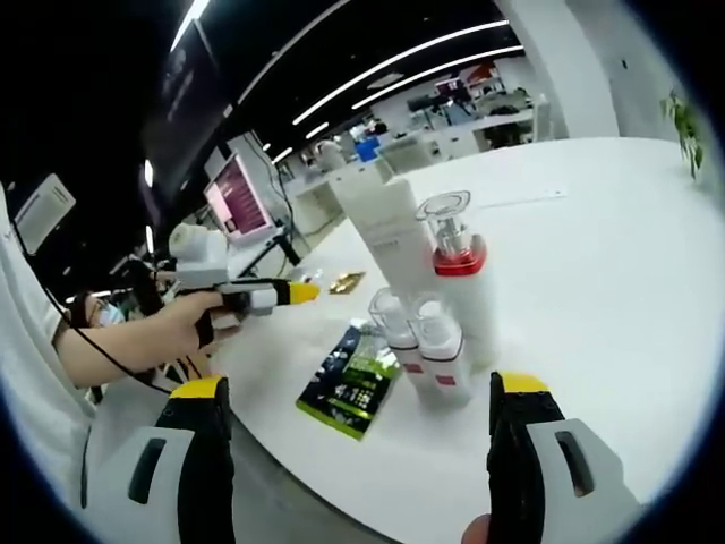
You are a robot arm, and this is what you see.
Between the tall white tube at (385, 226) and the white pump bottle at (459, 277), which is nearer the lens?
white pump bottle
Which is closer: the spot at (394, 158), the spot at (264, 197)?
spot at (264, 197)
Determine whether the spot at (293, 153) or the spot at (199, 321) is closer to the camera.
spot at (199, 321)
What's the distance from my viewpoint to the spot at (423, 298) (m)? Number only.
0.155
